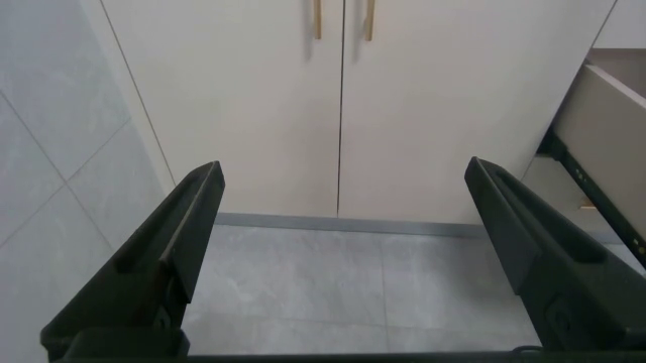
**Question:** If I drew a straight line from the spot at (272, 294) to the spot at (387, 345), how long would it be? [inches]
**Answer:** About 12.0in, straight-line.

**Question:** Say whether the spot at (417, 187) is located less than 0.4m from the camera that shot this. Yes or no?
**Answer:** No

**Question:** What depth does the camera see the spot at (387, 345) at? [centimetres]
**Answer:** Looks like 74.4cm.

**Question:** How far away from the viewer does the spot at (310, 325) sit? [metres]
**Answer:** About 0.786m.

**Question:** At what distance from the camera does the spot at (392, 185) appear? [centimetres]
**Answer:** 78.2cm or so.

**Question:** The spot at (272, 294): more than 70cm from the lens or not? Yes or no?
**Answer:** Yes

